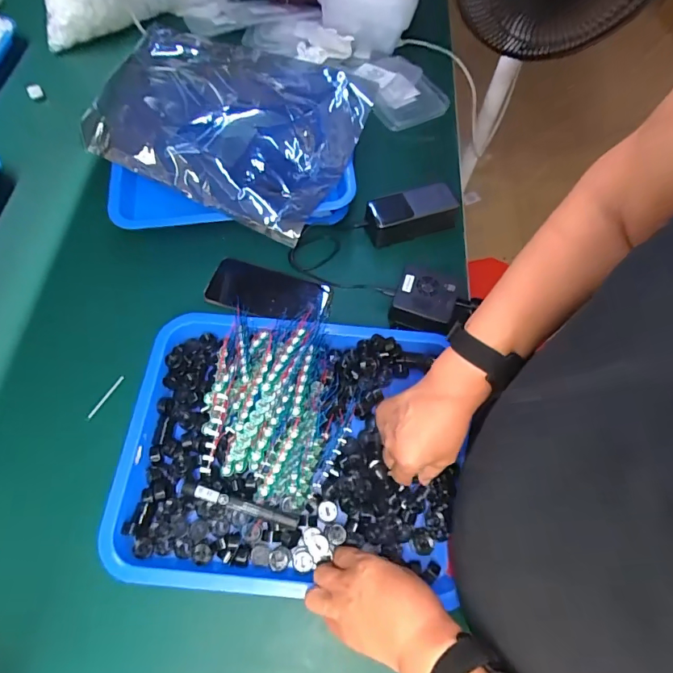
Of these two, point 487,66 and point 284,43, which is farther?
point 487,66

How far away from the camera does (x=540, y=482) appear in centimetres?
25.4

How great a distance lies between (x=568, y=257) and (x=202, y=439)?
40.8 centimetres

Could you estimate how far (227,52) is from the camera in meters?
0.65

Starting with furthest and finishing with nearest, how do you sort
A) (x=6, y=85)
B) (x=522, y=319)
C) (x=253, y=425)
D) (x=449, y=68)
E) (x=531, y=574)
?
(x=449, y=68)
(x=6, y=85)
(x=253, y=425)
(x=522, y=319)
(x=531, y=574)

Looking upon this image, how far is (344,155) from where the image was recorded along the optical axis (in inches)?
24.33

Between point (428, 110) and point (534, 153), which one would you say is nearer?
point (428, 110)

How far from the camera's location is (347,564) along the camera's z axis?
1.346 feet

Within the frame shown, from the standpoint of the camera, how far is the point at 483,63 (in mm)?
927

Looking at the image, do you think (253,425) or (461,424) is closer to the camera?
(461,424)

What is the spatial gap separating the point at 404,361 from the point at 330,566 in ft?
0.82

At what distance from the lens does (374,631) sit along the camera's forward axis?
1.180ft

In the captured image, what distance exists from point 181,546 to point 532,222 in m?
1.77

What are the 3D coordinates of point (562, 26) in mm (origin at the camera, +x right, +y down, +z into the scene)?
(331, -455, 658)

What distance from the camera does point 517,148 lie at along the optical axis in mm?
1656

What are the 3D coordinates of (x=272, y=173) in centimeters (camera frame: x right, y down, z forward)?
(-8.6, -21.8, 60.2)

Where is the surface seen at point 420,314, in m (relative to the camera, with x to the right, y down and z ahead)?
(0.106, -0.028, 0.564)

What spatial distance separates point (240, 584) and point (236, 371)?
216mm

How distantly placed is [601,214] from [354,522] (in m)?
0.37

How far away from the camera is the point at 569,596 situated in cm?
22.5

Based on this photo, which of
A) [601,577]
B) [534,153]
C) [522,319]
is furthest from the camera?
[534,153]

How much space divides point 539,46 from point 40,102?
2.662 ft

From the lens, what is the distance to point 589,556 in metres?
0.21
